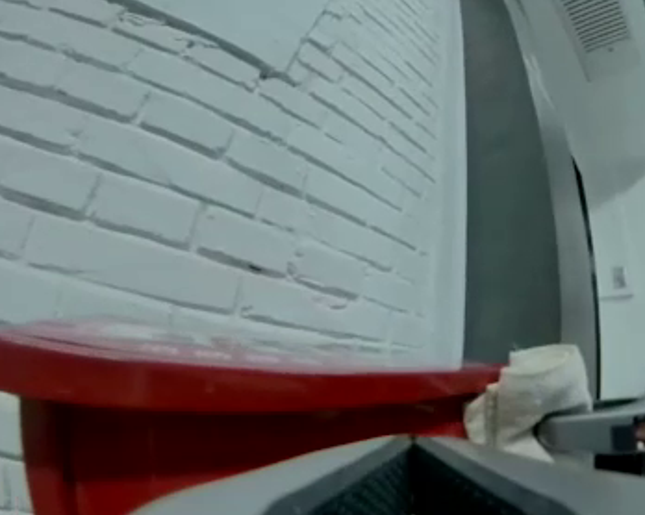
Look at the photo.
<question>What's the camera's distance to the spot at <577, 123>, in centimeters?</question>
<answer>Maybe 169.1 cm.</answer>
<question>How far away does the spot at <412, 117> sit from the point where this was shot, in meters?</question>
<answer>0.607 m or so.</answer>
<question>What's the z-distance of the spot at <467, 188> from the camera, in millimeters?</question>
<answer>605 mm or so.</answer>
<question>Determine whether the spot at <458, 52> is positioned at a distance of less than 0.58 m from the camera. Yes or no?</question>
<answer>No</answer>
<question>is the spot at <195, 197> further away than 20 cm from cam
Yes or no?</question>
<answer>Yes</answer>
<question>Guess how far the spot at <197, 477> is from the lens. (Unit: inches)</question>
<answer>Around 3.7 in.</answer>
